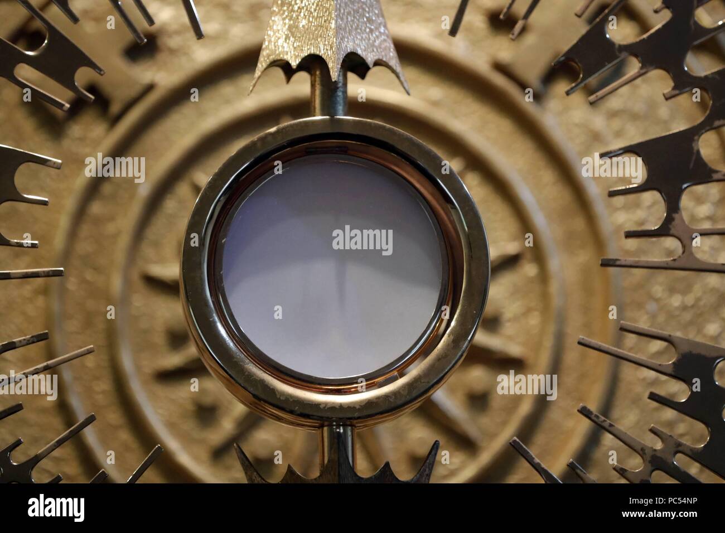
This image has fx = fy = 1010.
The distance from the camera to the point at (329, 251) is 0.335 metres.
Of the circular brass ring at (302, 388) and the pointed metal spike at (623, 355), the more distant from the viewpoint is the pointed metal spike.
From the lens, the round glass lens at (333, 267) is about 0.334 metres away.
